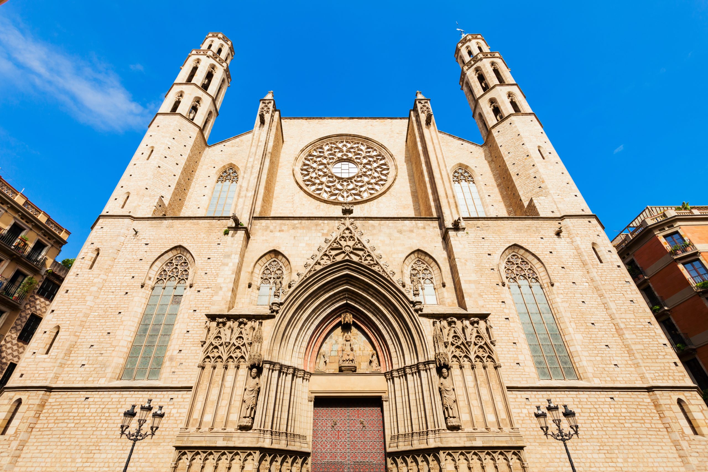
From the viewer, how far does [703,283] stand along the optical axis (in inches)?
663

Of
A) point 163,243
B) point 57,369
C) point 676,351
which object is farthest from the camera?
point 676,351

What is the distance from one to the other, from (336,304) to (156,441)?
6.17 m

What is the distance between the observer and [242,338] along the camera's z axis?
10508 millimetres

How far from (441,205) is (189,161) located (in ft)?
41.5

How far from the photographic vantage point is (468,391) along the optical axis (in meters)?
9.73

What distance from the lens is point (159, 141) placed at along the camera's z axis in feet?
56.6

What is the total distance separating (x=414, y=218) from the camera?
1416 centimetres

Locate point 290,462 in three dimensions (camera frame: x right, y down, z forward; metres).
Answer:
(-1.64, 5.87, 9.31)

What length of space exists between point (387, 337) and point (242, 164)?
41.5ft

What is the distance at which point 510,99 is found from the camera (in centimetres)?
2058

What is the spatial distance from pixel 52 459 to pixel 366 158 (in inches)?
690

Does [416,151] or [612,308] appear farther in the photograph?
[416,151]

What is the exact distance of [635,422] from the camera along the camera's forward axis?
32.3 feet

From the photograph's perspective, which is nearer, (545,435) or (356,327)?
(545,435)

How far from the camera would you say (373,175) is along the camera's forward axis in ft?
64.6

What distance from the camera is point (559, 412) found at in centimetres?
1018

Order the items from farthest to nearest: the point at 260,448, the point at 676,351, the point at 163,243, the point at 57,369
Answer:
the point at 676,351
the point at 163,243
the point at 57,369
the point at 260,448

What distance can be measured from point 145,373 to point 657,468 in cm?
1433

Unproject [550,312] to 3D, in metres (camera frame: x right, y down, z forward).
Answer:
(6.69, 2.61, 12.22)

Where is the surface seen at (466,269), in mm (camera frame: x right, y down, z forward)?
(3825, 1136, 12203)

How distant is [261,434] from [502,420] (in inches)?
244
